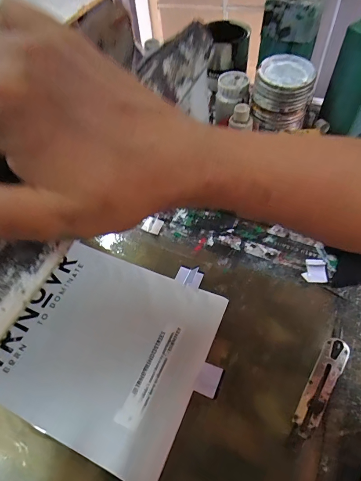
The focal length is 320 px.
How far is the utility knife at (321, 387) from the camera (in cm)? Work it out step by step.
Edges: (341, 339), (298, 435)
Physical size across the view ≈ 13.2 cm
Size in pixels = √((341 − 298)² + (435 − 339)²) = 105 px
Depth = focal length × physical size / size in pixels = 320 × 13.2 / 105 = 40.2 cm
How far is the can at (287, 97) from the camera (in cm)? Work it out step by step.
Edges: (283, 54), (283, 131)
Physical size across the view ≈ 14.7 cm
Size in pixels = 131 − 54 = 77 px
Depth = focal length × physical size / size in pixels = 320 × 14.7 / 77 = 61.1 cm
